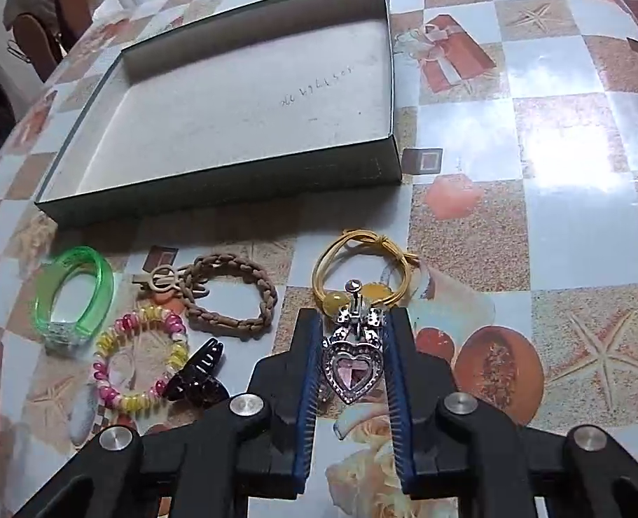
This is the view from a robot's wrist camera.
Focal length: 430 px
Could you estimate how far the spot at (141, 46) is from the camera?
38.6 centimetres
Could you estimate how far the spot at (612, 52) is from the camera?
22.5 centimetres
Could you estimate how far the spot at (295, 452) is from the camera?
7.5 centimetres
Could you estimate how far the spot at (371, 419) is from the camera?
18.3 centimetres
